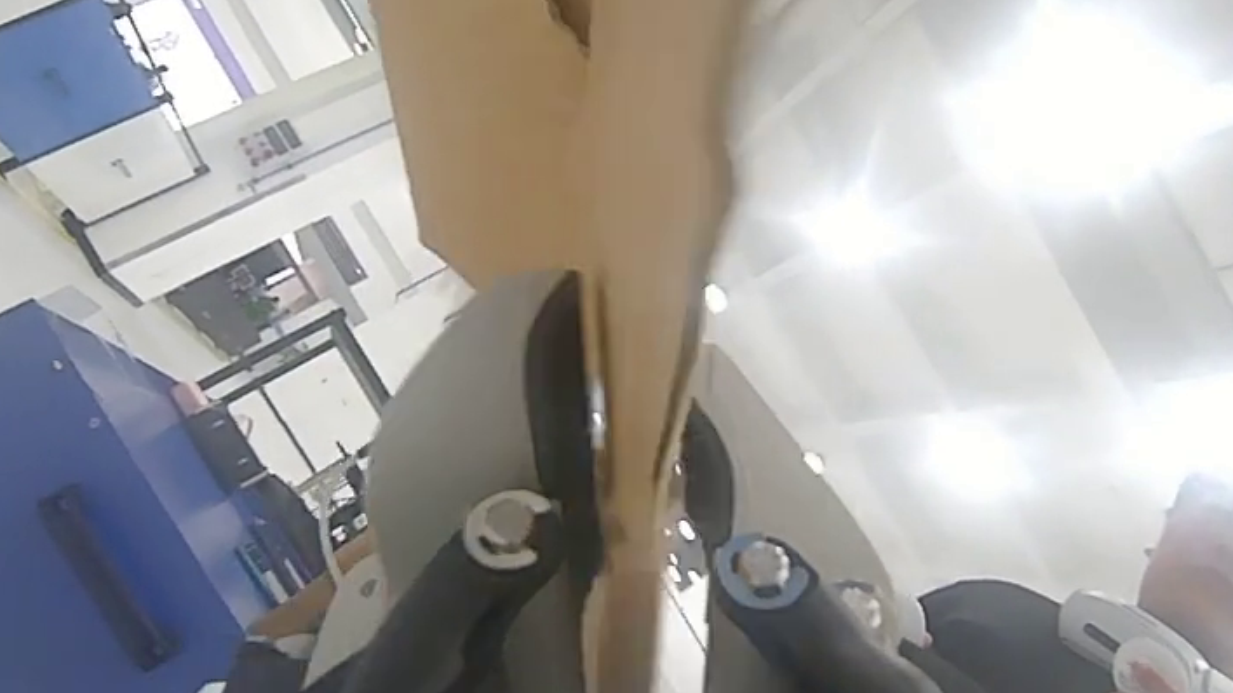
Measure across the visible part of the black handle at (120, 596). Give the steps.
Real span ≈ 13.8 cm
Edges: (52, 493), (163, 662)
Span in the image = √((163 - 52)² + (662 - 493)²) = 202 px
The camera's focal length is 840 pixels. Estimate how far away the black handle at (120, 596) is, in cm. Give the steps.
Depth = focal length × real span / span in the image = 840 × 13.8 / 202 = 57.4 cm
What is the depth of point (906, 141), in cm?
512.6
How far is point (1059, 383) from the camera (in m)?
4.912
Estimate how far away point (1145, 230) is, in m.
4.141
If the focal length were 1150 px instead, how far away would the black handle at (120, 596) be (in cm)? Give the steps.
Depth = focal length × real span / span in the image = 1150 × 13.8 / 202 = 78.6 cm
